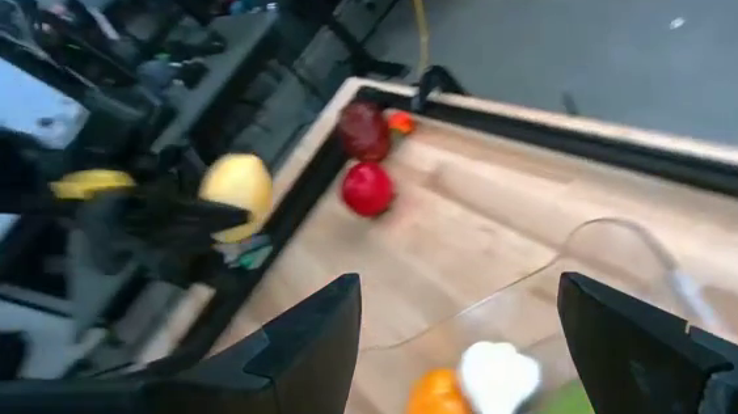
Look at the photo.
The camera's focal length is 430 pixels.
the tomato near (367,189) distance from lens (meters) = 0.54
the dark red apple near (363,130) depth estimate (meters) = 0.60
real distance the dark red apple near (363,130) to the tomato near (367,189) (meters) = 0.11
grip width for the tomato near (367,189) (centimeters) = 7
